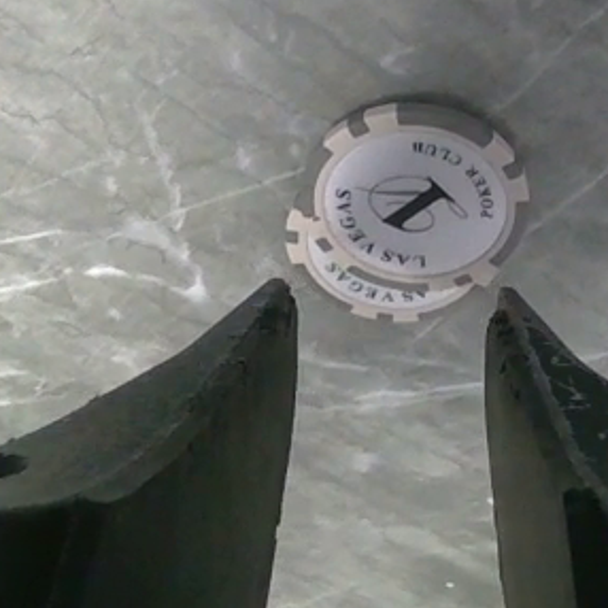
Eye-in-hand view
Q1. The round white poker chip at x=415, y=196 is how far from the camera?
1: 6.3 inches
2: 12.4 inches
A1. 1

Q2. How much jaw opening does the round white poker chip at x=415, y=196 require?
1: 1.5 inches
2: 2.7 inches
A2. 1

